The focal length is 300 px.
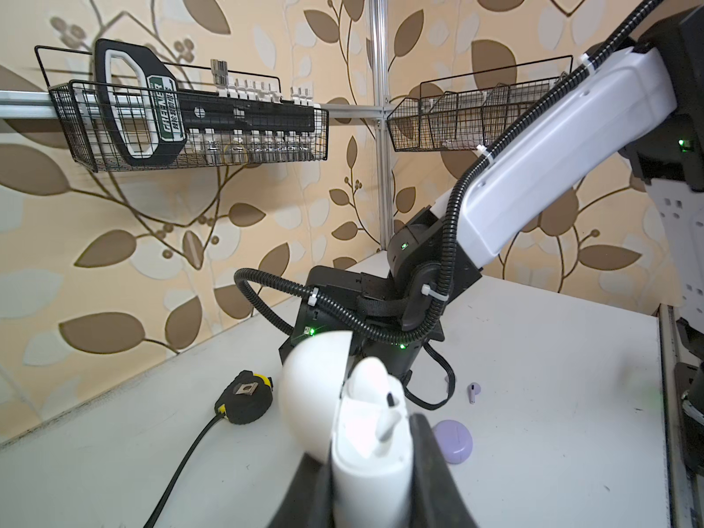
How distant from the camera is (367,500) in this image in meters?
0.06

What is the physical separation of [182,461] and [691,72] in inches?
23.38

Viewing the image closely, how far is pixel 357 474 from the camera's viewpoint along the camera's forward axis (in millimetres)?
65

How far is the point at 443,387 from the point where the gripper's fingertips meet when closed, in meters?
0.40

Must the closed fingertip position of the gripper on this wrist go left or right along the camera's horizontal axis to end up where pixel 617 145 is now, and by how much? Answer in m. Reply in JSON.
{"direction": "right", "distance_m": 0.195}

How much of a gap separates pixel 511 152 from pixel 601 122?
2.50 inches

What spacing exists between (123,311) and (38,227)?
0.541 ft

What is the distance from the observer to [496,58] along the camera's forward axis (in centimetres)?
66.1

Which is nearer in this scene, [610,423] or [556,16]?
[610,423]

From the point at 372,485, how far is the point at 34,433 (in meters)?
0.65

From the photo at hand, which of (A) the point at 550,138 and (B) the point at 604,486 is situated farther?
(B) the point at 604,486

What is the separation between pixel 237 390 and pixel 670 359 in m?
0.69

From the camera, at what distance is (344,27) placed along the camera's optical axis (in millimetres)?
772

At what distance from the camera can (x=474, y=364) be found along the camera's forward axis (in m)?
0.48

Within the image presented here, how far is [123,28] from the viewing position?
48.6 centimetres

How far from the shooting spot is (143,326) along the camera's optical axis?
1.905 feet

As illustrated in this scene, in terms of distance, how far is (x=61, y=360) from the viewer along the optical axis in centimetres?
50.9

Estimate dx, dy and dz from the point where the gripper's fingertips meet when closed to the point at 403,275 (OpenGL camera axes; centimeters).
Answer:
(3.8, 4.2, -15.2)

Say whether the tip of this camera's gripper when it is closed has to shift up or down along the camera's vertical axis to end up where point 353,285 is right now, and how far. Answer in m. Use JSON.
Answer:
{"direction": "up", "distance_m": 0.033}

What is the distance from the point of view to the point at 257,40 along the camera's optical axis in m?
0.63

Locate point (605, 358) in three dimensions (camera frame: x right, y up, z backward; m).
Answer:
(0.423, -0.147, -0.458)

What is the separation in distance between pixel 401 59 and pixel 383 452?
971mm

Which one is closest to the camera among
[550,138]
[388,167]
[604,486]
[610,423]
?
[550,138]

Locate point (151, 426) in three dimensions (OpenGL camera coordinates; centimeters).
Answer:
(-29.0, -22.1, -45.3)

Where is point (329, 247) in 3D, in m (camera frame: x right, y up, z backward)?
(-0.061, 0.044, -0.874)

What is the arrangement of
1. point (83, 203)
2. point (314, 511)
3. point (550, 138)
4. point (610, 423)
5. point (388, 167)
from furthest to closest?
point (388, 167) > point (83, 203) > point (610, 423) > point (550, 138) > point (314, 511)

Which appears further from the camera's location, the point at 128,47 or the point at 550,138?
the point at 128,47
